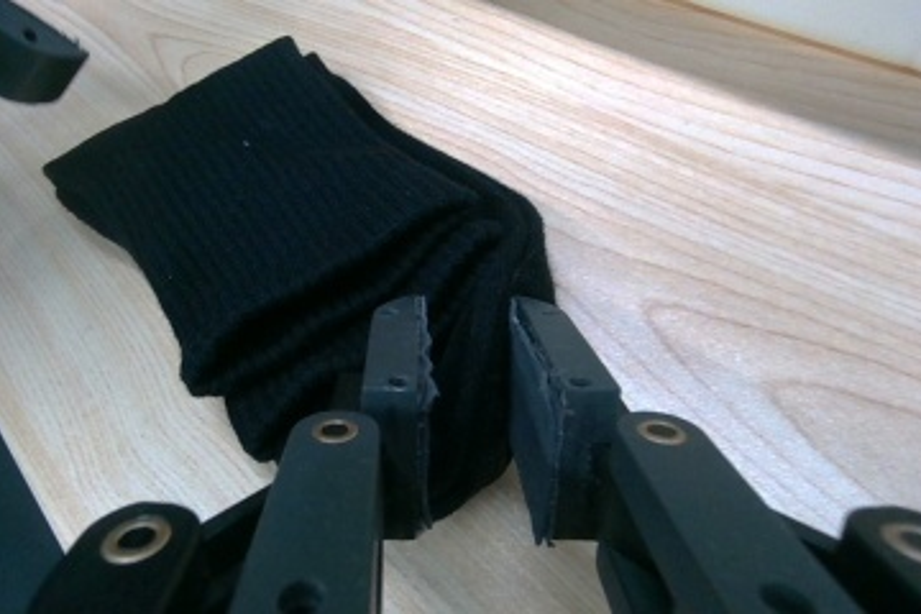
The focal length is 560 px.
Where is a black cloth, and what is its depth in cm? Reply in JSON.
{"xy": [290, 216], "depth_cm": 12.8}
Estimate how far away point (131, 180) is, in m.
0.16
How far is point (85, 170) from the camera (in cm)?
16.7
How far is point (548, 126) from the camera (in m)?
0.16
